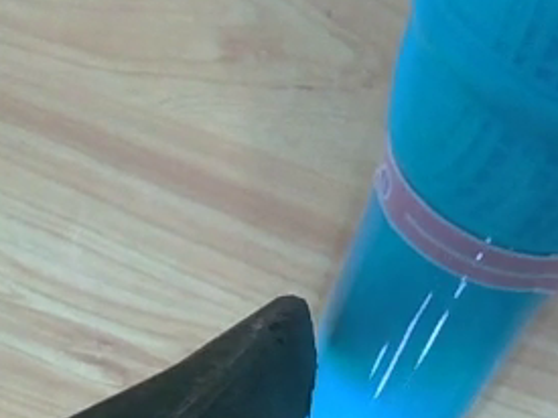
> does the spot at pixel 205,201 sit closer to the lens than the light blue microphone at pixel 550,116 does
no
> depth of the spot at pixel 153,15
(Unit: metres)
0.173 m
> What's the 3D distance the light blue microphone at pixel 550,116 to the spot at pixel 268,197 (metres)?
0.088 m
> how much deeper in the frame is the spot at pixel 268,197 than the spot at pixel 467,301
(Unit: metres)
0.054 m
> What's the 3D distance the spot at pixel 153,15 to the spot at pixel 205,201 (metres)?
0.041 m
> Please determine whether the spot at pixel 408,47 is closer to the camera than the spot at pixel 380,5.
yes
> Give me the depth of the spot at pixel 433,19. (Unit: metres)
0.112 m
